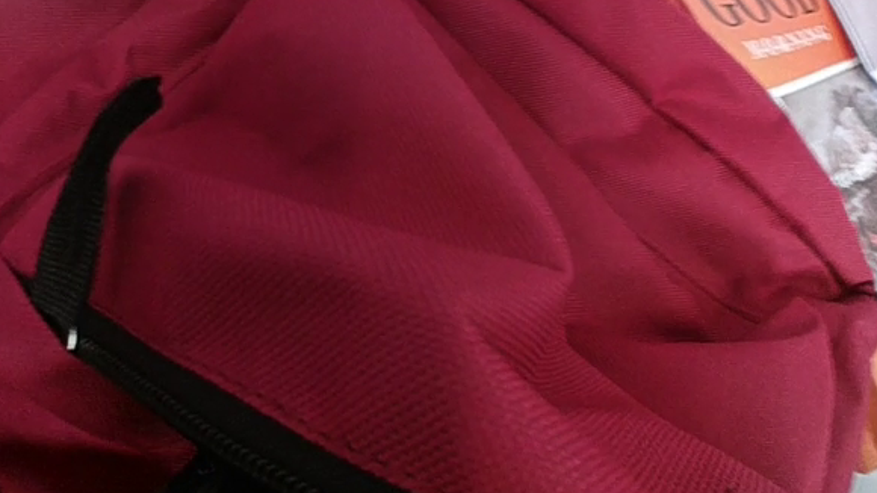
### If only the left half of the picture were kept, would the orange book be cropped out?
yes

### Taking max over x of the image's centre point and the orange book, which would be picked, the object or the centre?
the object

